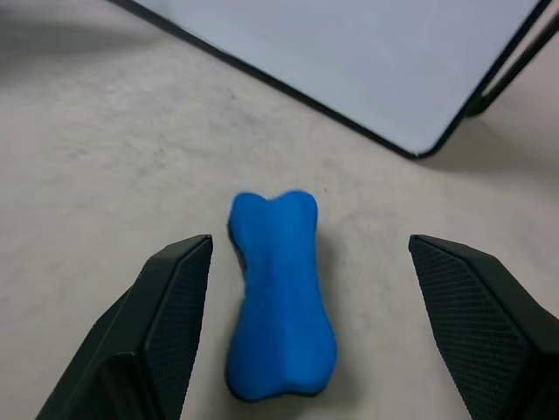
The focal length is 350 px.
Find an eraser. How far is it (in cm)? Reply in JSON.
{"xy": [280, 293], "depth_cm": 11.6}
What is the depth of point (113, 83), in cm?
19.2
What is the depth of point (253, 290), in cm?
12.0
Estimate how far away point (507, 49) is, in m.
0.15
